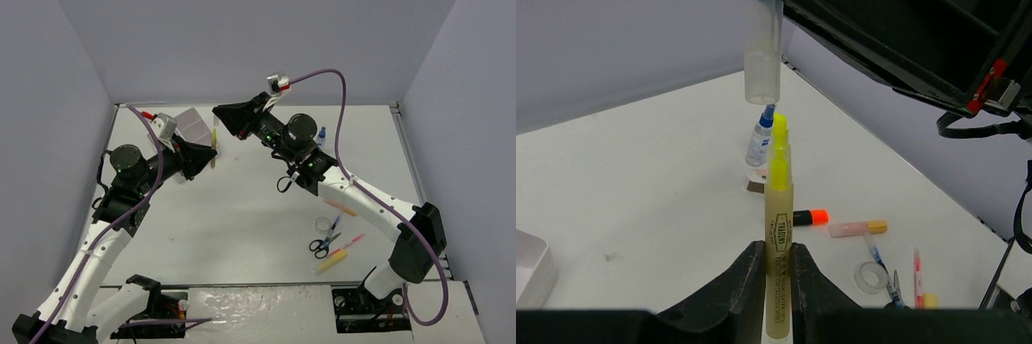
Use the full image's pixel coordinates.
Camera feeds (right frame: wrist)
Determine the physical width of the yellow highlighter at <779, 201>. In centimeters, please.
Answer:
About 1.0 centimeters.
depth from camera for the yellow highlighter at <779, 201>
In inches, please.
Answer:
It's about 5.0 inches away.
